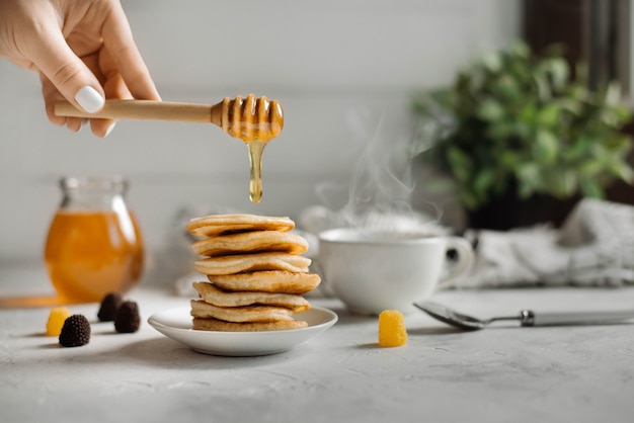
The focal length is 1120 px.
Input: How far does the camera sit from the pancake at <249, 298>? Answer in cm. A rough figure will do.
Output: 73cm
Input: Need depth of the glass honey jar from the camera. Answer in cm. A rough figure will do.
Output: 97cm
Input: Now find how far the glass honey jar at <93, 241> is from the wooden honey dipper at <221, 114>. Answer in cm. A rough figure will do.
Output: 25cm
Input: What distance separates the spot at pixel <136, 108> from the camera? Answer in cm. A rough figure will do.
Output: 79cm
Input: Quick one: the small white plate nearer the lens than the white ceramic mug? Yes or no?
Output: Yes
